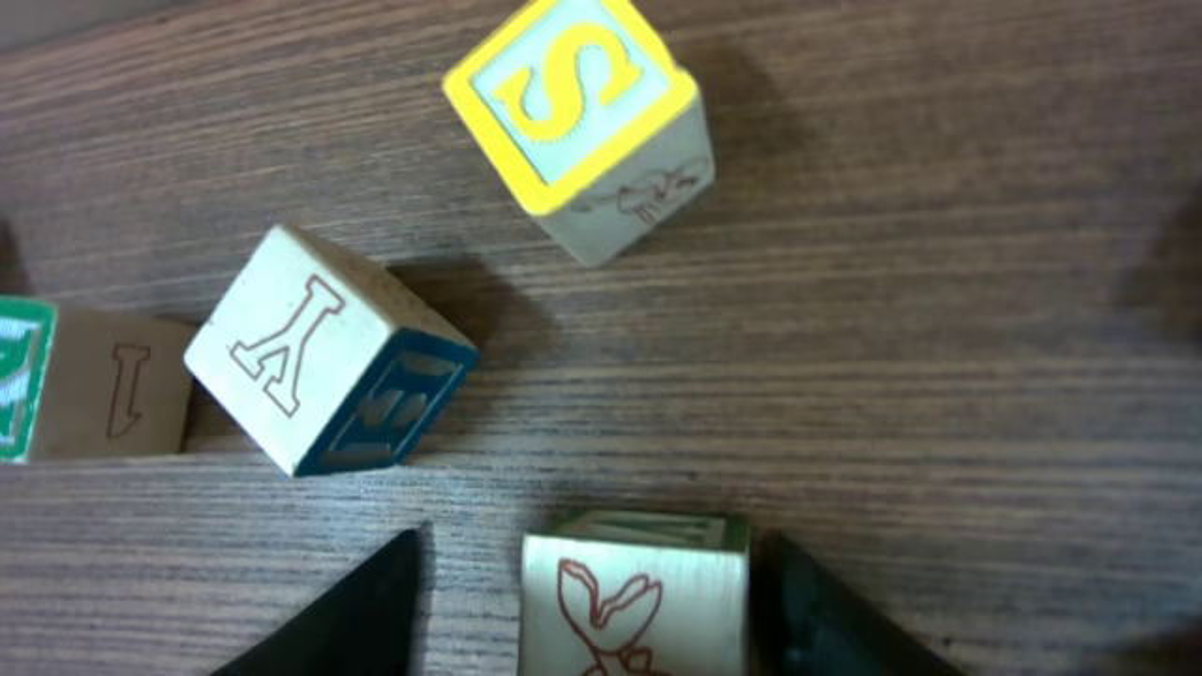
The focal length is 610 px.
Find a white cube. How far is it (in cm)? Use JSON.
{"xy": [331, 363], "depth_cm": 9.3}
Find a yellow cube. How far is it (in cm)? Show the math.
Location: (573, 94)
Edge pixels: (505, 182), (670, 54)
Size in pixels = sqrt((670 - 505)^2 + (182 - 54)^2) = 209 px
Actual size: about 2.9 cm
Depth = focal length * actual size / size in pixels = 610 * 2.9 / 209 = 8.5 cm
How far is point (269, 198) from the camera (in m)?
0.139
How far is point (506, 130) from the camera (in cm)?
8.9
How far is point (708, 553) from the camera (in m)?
0.075
